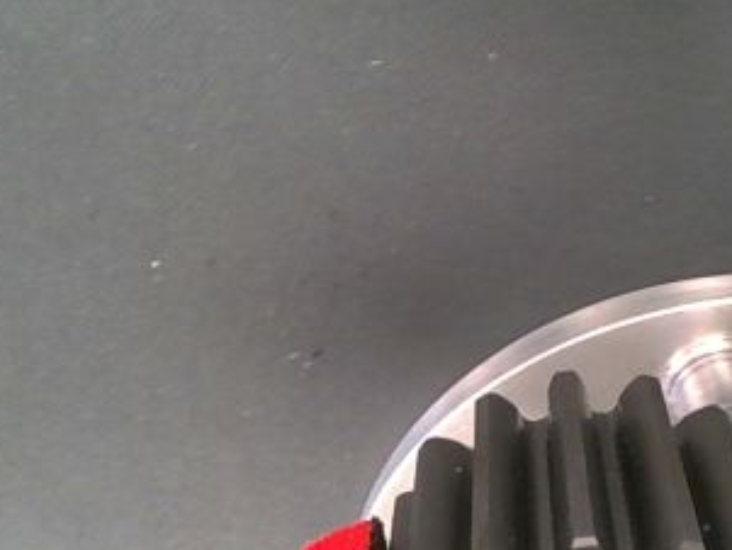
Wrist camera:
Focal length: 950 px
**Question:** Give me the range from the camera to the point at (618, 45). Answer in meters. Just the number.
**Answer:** 0.121

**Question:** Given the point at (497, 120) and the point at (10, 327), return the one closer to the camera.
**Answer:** point at (497, 120)

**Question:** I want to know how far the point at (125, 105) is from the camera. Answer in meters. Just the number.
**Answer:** 0.132

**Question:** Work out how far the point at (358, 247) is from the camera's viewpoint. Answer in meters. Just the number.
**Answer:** 0.138

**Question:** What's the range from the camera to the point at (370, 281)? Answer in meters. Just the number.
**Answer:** 0.140

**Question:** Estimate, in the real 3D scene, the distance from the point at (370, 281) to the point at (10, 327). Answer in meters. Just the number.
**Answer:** 0.054

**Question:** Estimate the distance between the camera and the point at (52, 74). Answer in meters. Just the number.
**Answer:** 0.131

